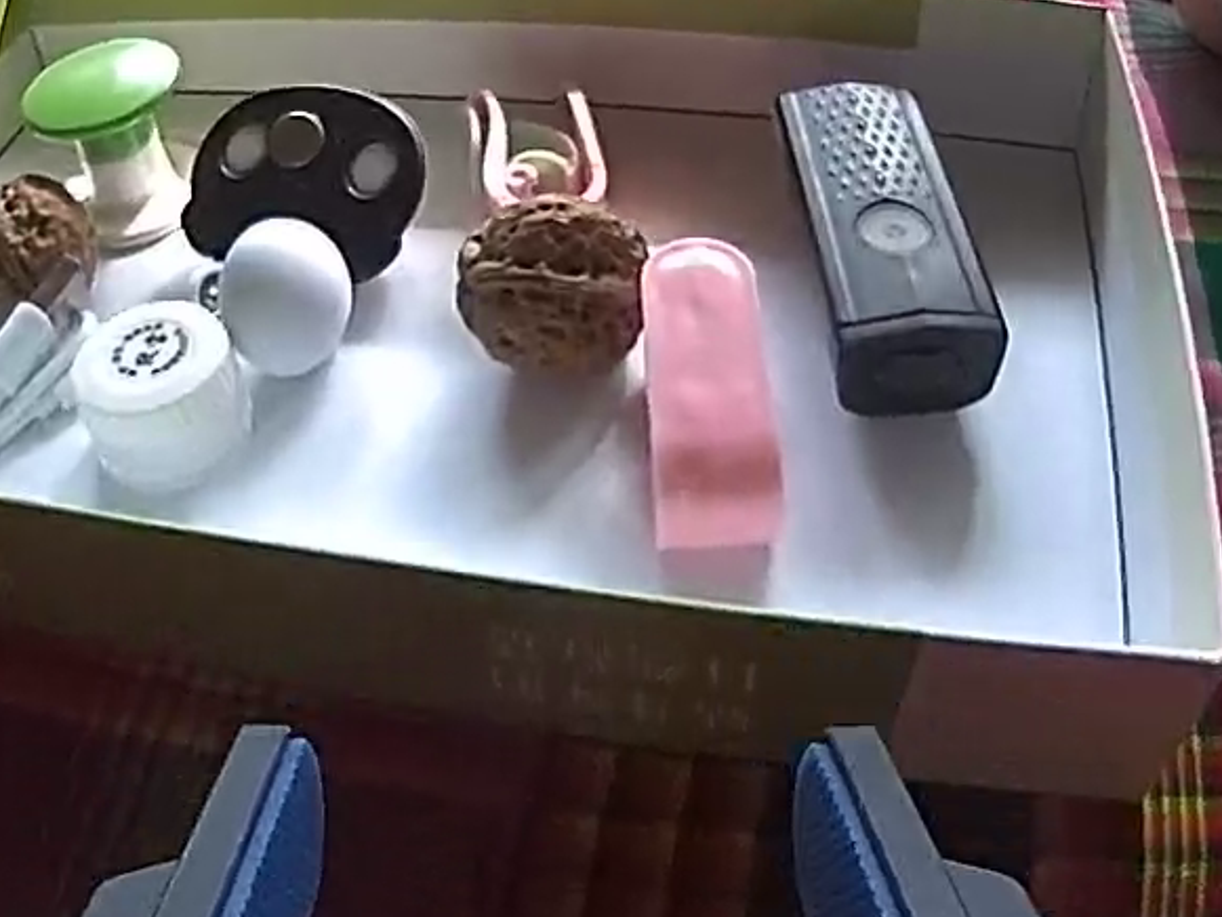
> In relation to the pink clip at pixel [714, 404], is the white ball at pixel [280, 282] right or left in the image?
Left
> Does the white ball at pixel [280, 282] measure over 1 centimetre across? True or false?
True
